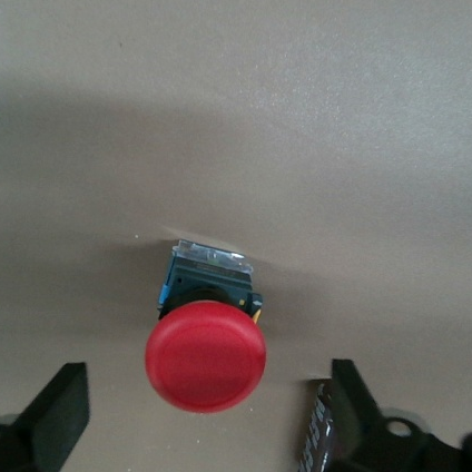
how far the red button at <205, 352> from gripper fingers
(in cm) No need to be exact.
approximately 4 centimeters
